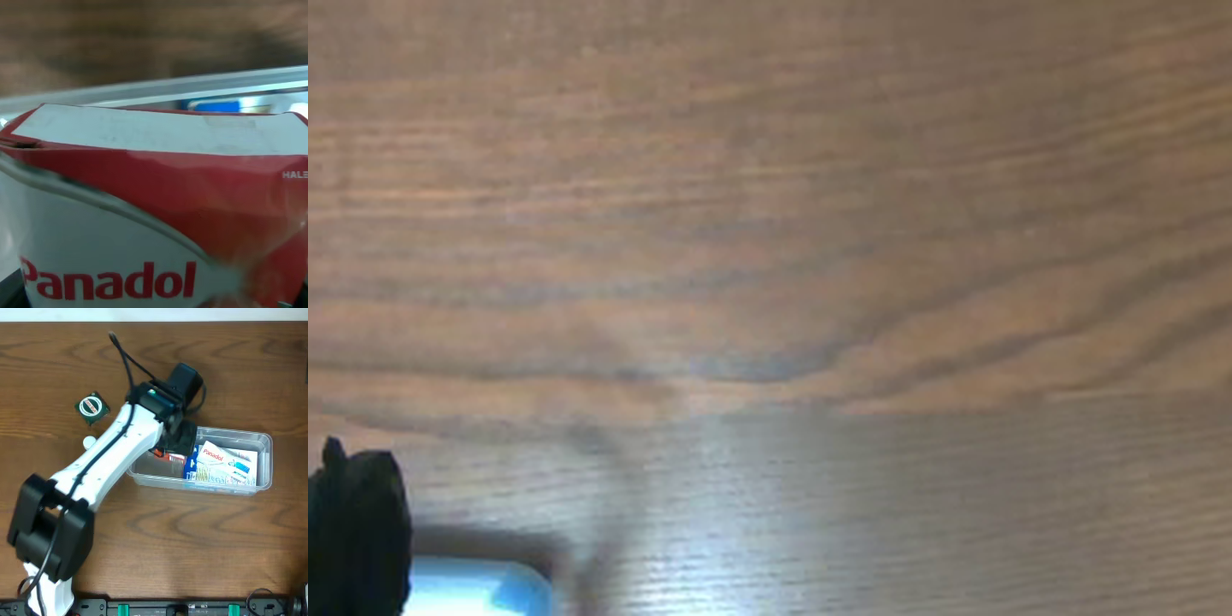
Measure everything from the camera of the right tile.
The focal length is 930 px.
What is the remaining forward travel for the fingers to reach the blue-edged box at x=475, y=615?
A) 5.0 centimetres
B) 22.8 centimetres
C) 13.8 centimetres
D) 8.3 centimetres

C)

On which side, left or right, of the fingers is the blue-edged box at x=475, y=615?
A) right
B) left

B)

